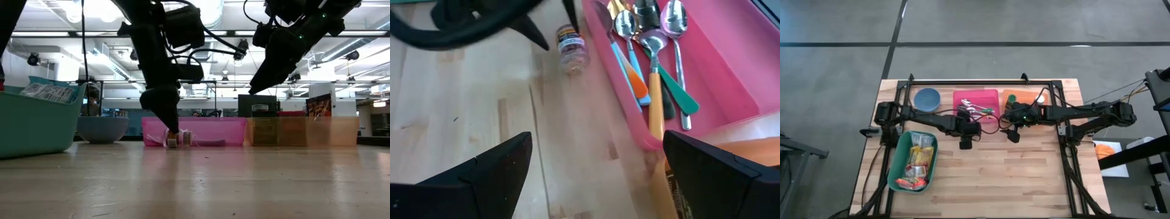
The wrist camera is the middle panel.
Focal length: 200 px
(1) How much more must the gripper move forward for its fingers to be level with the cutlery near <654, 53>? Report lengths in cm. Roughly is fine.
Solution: Approximately 19 cm.
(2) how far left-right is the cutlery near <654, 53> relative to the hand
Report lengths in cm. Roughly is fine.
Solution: 9 cm right.
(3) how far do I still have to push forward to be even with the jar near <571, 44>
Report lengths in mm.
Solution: Approximately 163 mm.
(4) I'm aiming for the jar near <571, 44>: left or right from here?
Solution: Left.
